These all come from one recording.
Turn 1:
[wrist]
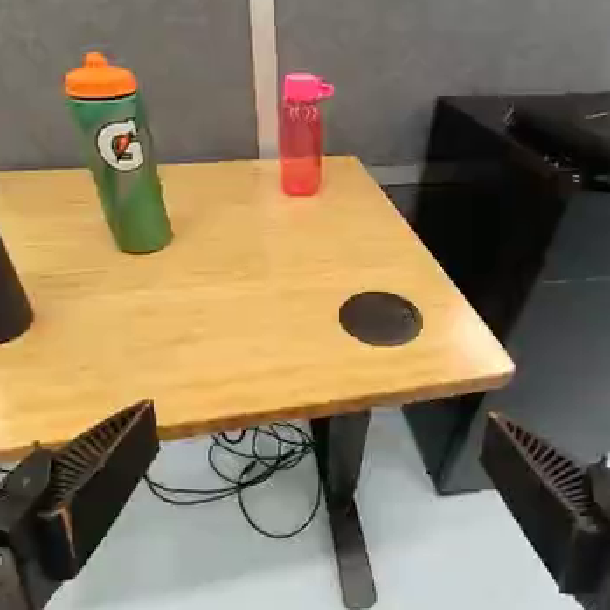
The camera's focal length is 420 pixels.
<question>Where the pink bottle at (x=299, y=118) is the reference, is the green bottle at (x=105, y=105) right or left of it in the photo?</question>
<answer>Left.</answer>
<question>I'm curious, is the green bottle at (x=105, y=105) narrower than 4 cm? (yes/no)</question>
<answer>No.</answer>
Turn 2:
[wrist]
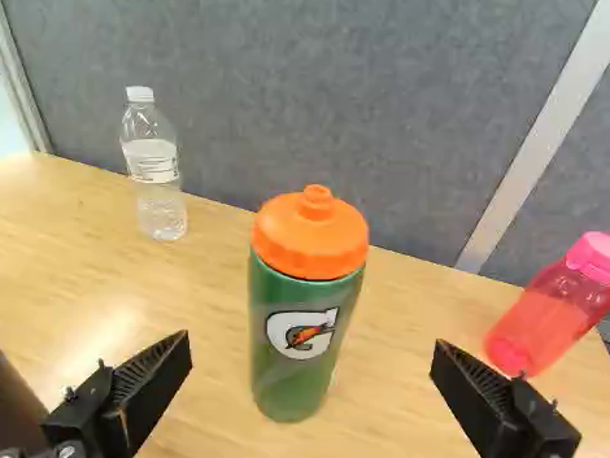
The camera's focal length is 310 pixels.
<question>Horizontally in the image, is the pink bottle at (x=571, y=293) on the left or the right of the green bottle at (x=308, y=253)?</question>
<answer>Right.</answer>
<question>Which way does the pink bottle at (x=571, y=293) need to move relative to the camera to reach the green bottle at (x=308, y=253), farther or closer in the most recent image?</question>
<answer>Closer.</answer>
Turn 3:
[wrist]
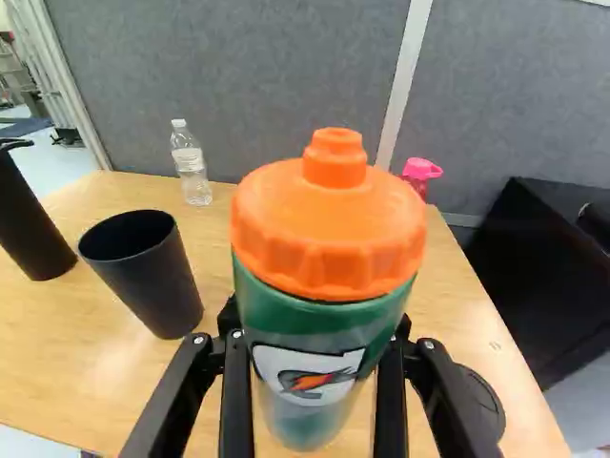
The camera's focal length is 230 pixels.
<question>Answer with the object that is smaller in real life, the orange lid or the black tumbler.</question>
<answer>The orange lid.</answer>
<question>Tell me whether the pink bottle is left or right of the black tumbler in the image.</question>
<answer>Right.</answer>
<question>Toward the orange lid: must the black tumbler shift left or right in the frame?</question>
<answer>Right.</answer>
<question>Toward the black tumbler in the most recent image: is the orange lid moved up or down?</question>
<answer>Down.</answer>
